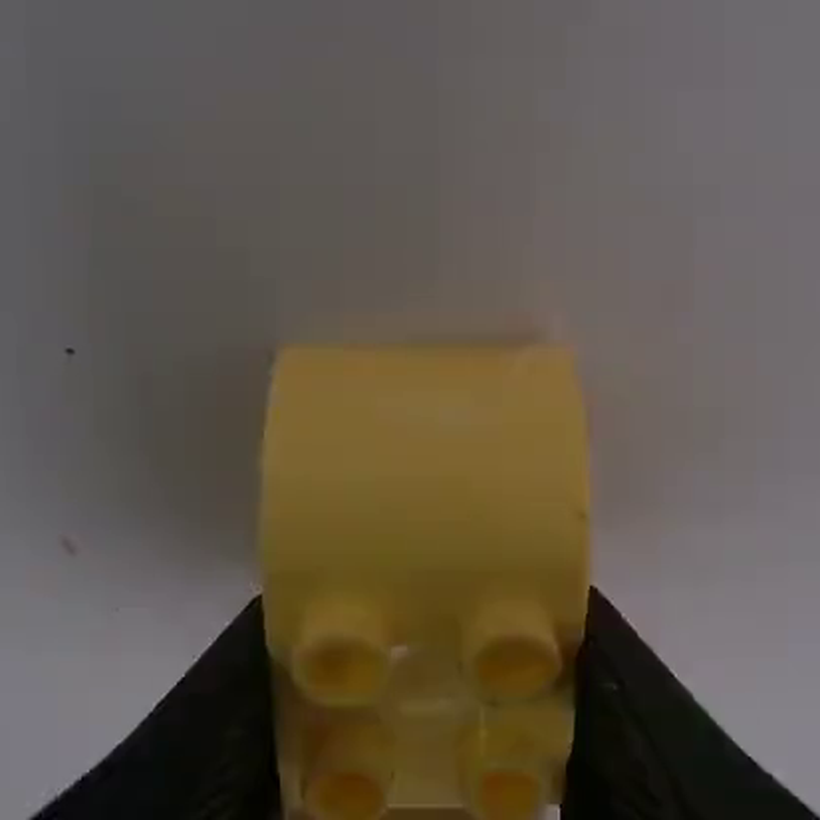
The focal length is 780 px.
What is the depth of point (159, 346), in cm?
8.3
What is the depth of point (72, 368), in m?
0.084
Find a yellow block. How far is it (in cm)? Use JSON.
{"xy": [427, 467], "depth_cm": 7.4}
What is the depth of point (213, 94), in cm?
6.9
